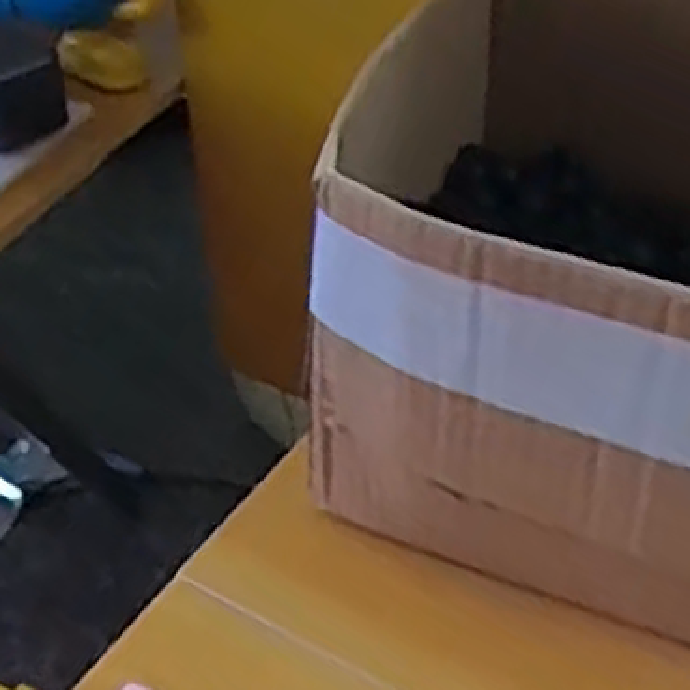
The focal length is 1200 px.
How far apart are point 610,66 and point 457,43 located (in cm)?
7.1

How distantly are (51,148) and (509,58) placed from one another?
0.901 ft

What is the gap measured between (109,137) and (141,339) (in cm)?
116.7

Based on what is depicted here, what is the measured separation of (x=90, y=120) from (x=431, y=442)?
1.269ft

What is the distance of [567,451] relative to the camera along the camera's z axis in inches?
14.48

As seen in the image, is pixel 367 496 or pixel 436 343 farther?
pixel 367 496

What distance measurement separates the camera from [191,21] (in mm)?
701

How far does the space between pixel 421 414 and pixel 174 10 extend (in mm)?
409

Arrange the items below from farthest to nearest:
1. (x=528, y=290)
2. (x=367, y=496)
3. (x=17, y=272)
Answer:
(x=17, y=272)
(x=367, y=496)
(x=528, y=290)

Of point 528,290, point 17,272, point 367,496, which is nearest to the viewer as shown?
point 528,290

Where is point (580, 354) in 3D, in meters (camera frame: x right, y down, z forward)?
(0.064, 0.002, 0.343)

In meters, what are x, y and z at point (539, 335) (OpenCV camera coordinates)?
(0.054, -0.003, 0.345)

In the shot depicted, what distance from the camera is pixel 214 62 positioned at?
71.1 centimetres

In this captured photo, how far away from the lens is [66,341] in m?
1.777

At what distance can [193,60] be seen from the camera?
719 mm

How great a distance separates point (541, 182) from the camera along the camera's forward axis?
20.48 inches

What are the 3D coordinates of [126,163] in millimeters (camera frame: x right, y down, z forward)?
(-319, -265, 1716)

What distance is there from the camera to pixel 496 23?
1.724 ft

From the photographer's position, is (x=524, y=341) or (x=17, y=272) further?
(x=17, y=272)

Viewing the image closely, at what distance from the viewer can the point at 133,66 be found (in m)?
0.734

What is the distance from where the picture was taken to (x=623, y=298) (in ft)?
1.055

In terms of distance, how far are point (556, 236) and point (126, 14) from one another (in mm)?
349
